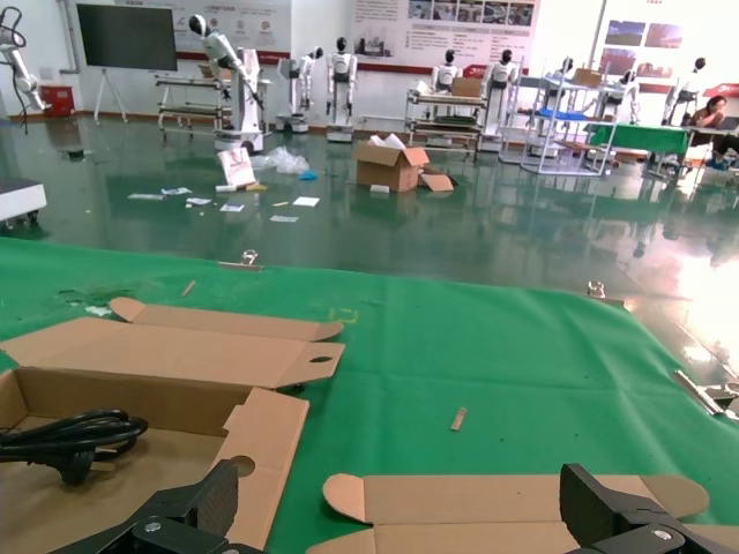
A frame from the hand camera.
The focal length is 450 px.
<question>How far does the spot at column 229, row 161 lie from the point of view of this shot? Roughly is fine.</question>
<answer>3.7 m</answer>
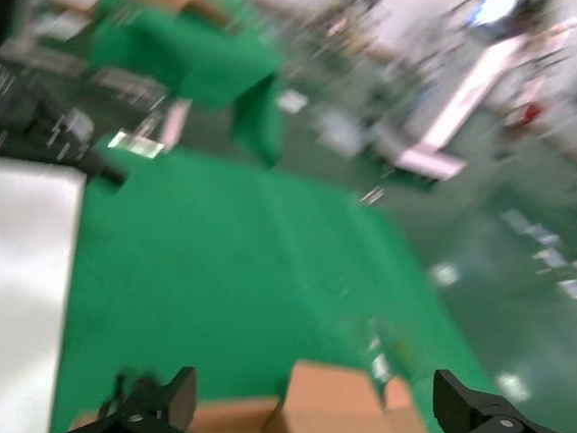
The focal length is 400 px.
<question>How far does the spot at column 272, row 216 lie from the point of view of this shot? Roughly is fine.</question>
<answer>0.7 m</answer>
